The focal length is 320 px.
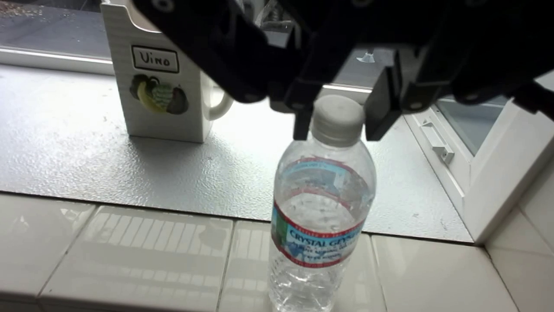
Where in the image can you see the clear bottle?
(320, 243)

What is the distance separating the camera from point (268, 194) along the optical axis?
48.5 centimetres

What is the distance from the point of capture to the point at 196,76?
489mm

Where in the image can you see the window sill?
(65, 147)

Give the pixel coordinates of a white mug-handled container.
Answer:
(157, 104)
